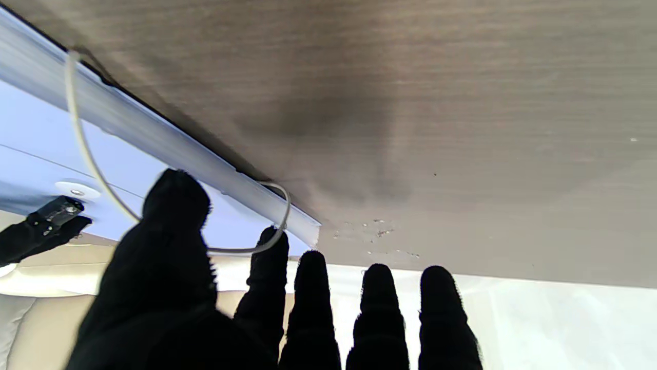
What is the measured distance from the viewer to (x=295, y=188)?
19.3 cm

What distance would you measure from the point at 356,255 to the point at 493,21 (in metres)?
0.367

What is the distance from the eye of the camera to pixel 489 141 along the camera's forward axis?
0.119m

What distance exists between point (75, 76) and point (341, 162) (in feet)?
0.374

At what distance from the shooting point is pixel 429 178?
0.514ft

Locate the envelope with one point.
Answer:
(31, 139)

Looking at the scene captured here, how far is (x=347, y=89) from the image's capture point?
0.099 m

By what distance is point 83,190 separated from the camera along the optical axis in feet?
0.603

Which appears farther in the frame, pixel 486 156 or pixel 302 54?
pixel 486 156

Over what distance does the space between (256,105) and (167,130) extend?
0.046 meters

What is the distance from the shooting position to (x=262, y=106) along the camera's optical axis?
11.3 centimetres

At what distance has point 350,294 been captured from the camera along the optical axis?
1.607 feet

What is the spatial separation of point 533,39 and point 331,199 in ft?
0.483

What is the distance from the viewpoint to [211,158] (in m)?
0.141

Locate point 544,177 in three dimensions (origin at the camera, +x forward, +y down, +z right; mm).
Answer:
(144, -7, 117)

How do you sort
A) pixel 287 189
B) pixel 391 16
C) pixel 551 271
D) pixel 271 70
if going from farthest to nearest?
pixel 551 271 > pixel 287 189 > pixel 271 70 > pixel 391 16

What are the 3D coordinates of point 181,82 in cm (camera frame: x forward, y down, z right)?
(10.5, -4.0, -5.1)

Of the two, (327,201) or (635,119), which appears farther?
(327,201)

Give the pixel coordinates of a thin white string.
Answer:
[83,139]
